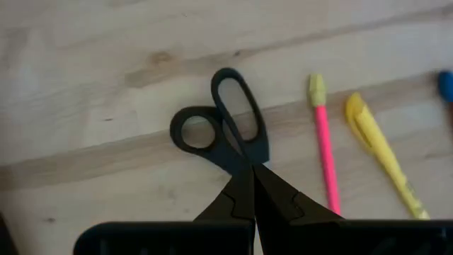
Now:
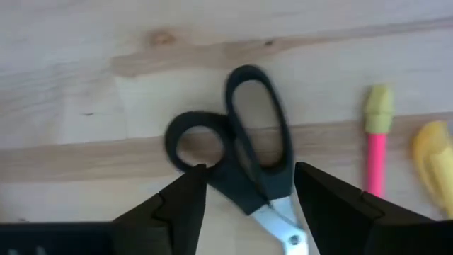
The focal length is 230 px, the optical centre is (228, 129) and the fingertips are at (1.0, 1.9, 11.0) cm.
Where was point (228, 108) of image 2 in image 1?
[215, 100]
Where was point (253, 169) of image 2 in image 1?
[239, 145]
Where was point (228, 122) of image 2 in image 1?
[217, 110]
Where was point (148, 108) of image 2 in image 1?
[154, 109]
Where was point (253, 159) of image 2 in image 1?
[237, 137]
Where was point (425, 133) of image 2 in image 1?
[350, 101]
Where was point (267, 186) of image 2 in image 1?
[249, 156]
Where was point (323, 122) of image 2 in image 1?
[282, 104]
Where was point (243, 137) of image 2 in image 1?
[229, 119]
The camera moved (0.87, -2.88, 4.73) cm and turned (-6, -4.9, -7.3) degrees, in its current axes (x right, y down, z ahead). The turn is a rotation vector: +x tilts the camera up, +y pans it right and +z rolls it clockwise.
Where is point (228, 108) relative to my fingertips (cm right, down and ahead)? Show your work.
Same point in image 1: (215, 100)
Lens distortion: small
Without the rotation = (215, 100) rotated by (6, 4.9, 7.3) degrees = (240, 75)
Shift in y = 75 − 108 = -33 px
Pixels from centre = 75 − 129 = -54 px
Depth = (focal length × move down − pixels from centre × move ahead) / shift = (230 × (-2.88) − (-54) × 4.73) / (-33) = (-662.4 − (-255.42)) / (-33) = -406.98 / (-33) = 12.3 cm
Right of the camera = (x − centre x) × depth / focal length = (228 − 228) × 12.3 / 230 = 0.0 cm
Down from the camera = (y − centre y) × depth / focal length = (108 − 129) × 12.3 / 230 = -1.1 cm
Offset = (right, down, depth) − fingertips = (0.0, -1.1, 12.3) − (1.0, 1.9, 11.0) = (-1.0, -3.0, 1.3) cm
If I closed now, would that point be between the fingertips? no
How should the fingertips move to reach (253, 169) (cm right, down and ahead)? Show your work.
Same point in image 1: (239, 145)
Lens distortion: small
Without the rotation = (239, 145) rotated by (6, 4.9, 7.3) degrees = (258, 123)
Shift in y = 123 − 169 = -46 px
Pixels from centre = 123 − 129 = -6 px
Depth = (focal length × move down − pixels from centre × move ahead) / shift = (230 × (-2.88) − (-6) × 4.73) / (-46) = (-662.4 − (-28.38)) / (-46) = -634.02 / (-46) = 13.8 cm
Right of the camera = (x − centre x) × depth / focal length = (253 − 228) × 13.8 / 230 = 1.5 cm
Down from the camera = (y − centre y) × depth / focal length = (169 − 129) × 13.8 / 230 = 2.4 cm
Offset = (right, down, depth) − fingertips = (1.5, 2.4, 13.8) − (1.0, 1.9, 11.0) = (0.5, 0.5, 2.8) cm
If I closed now, would that point be between the fingertips? no
